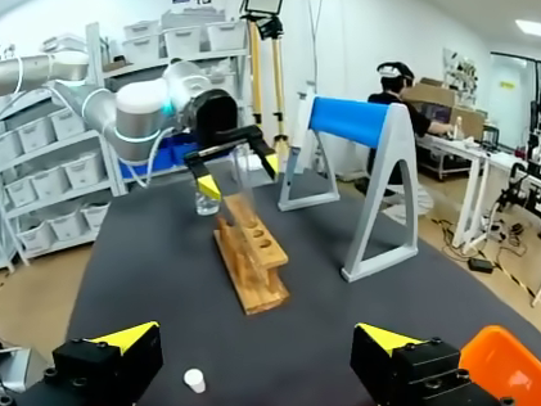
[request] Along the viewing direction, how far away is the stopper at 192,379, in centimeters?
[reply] 24.1 centimeters.
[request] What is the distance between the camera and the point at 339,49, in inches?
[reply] 104.2 inches.
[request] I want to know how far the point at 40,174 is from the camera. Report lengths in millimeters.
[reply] 1558 millimeters.
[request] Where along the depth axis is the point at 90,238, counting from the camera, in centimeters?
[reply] 193.8 centimeters.
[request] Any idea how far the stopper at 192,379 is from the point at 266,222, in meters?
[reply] 0.405 meters.
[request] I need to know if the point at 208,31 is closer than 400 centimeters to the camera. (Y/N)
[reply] Y.
